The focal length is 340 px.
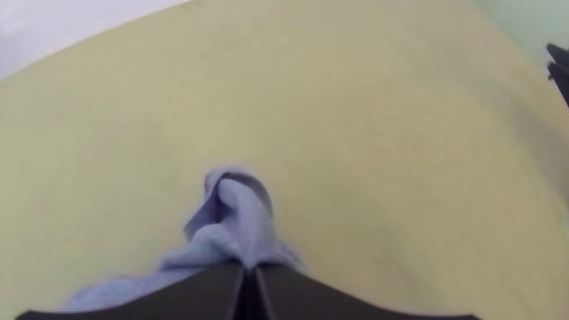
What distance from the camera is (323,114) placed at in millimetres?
422

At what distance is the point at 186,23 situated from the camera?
1.607 feet

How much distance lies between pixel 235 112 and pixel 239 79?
56 millimetres

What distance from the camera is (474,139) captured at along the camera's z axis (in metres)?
0.444

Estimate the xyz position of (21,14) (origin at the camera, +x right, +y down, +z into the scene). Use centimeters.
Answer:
(-45.0, -26.7, 42.7)

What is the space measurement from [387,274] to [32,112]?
484 millimetres

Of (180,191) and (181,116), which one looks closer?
(180,191)

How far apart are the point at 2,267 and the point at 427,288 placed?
459mm

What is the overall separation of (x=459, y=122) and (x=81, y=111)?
1.709 ft

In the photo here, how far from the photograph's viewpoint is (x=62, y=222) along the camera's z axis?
0.991 ft

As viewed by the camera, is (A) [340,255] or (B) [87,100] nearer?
(A) [340,255]

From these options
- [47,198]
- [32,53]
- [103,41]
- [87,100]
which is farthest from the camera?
[32,53]

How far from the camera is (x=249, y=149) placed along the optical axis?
1.249 ft

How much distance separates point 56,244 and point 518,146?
64.7cm

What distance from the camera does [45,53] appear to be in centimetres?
51.6

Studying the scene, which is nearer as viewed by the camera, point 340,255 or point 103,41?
point 340,255

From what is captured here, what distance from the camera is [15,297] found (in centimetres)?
24.9

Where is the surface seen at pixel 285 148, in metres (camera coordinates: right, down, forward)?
(0.002, -0.013, 0.388)

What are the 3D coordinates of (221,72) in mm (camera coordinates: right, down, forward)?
(-82, -117, 440)

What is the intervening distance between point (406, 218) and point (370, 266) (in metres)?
0.074

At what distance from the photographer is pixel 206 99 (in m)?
0.412

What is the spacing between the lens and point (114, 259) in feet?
0.963

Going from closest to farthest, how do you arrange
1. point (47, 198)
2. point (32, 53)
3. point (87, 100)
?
point (47, 198), point (87, 100), point (32, 53)
